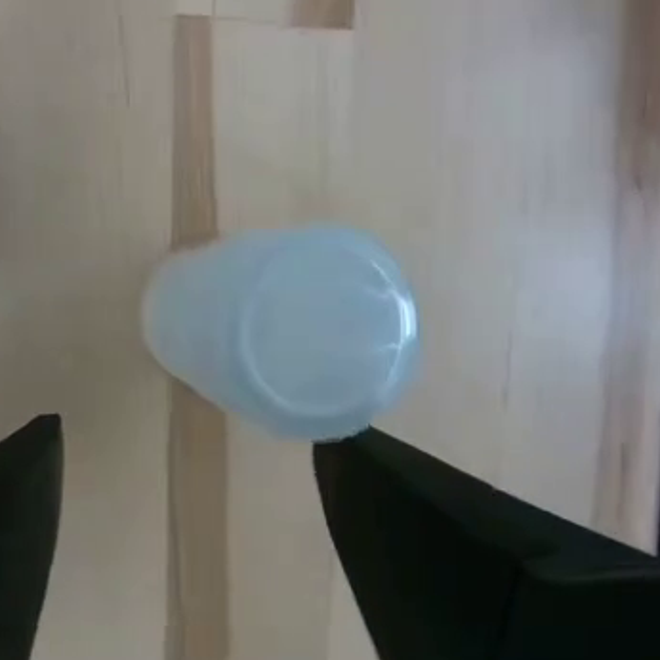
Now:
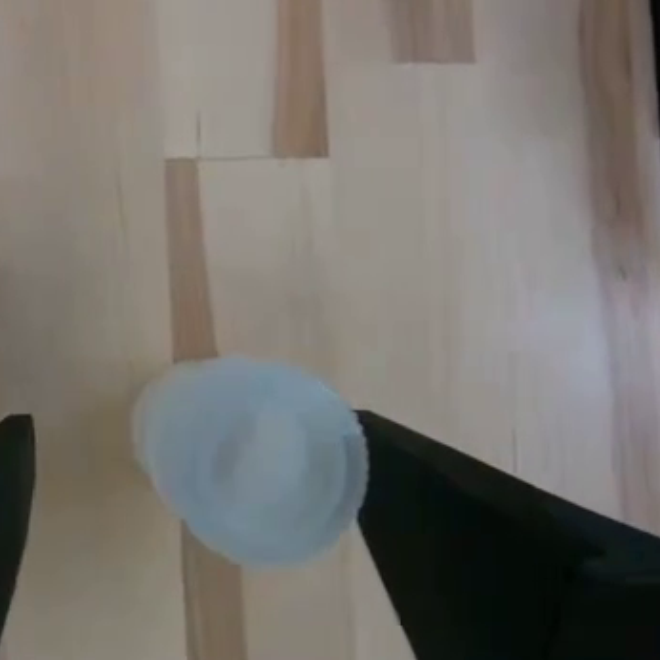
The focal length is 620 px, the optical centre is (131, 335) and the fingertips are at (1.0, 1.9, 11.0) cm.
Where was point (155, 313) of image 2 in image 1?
[156, 187]
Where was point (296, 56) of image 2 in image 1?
out of view
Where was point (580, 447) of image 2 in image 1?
[573, 390]
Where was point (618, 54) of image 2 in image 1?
out of view
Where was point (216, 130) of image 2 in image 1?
out of view
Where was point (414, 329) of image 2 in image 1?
[423, 232]
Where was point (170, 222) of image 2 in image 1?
[178, 86]
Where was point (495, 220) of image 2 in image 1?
[518, 121]
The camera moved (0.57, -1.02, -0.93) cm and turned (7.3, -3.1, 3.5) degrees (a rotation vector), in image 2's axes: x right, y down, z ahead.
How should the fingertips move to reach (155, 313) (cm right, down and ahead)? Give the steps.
In image 1: (156, 187)
Lens distortion: small
Without the rotation = (156, 187) rotated by (-7.3, 3.1, -3.5) degrees = (182, 266)
Parallax in y = 266 - 313 = -47 px
Pixels from centre = 266 - 335 = -69 px
Depth = (focal length * move down - pixels from centre * move ahead) / parallax = (620 * (-1.02) - (-69) * (-0.93)) / (-47) = (-632.4 - 64.17) / (-47) = -696.57 / (-47) = 14.8 cm
Right of the camera = (x - centre x) * depth / focal length = (155 - 131) * 14.8 / 620 = 0.6 cm
Down from the camera = (y - centre y) * depth / focal length = (313 - 335) * 14.8 / 620 = -0.5 cm
From the fingertips = (right, down, depth) - fingertips = (0.6, -0.5, 14.8) - (1.0, 1.9, 11.0) = (-0.4, -2.4, 3.8) cm
Between the fingers? no
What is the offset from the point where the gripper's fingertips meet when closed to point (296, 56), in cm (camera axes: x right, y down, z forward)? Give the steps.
In image 1: out of view, so can't triangulate
Estimated depth: about 16.1 cm
Right of the camera = (x - centre x) * depth / focal length = (296 - 131) * 16.1 / 620 = 4.3 cm
Down from the camera = (y - centre y) * depth / focal length = (56 - 335) * 16.1 / 620 = -7.2 cm
From the fingertips = (right, down, depth) - fingertips = (4.3, -7.2, 16.1) - (1.0, 1.9, 11.0) = (3.3, -9.1, 5.1) cm
Between the fingers? no
